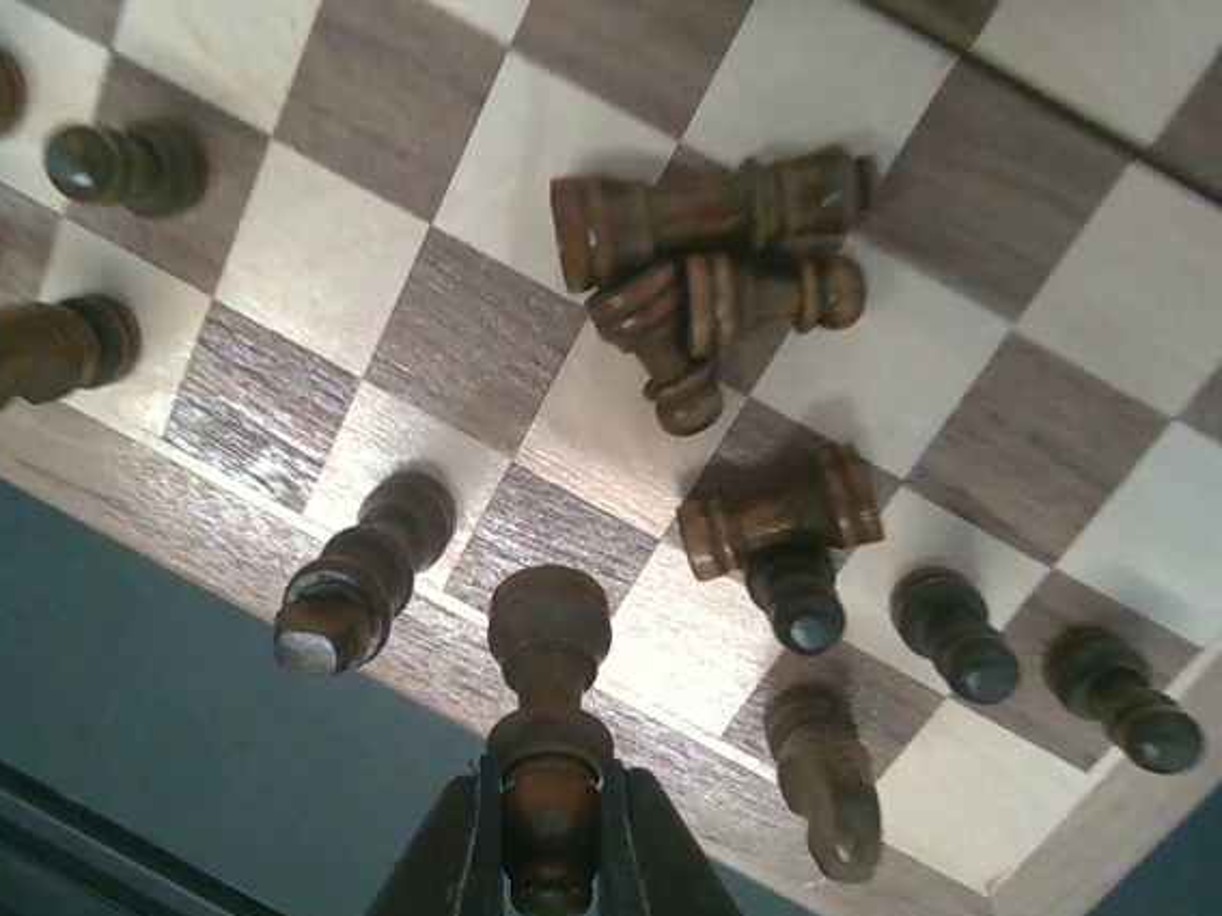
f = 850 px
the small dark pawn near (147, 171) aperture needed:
0.012 meters
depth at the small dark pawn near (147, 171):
0.132 meters
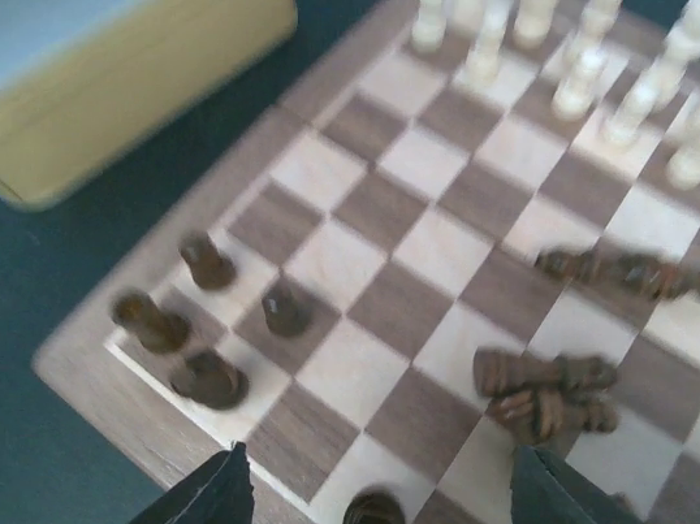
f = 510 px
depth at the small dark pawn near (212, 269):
0.182 meters
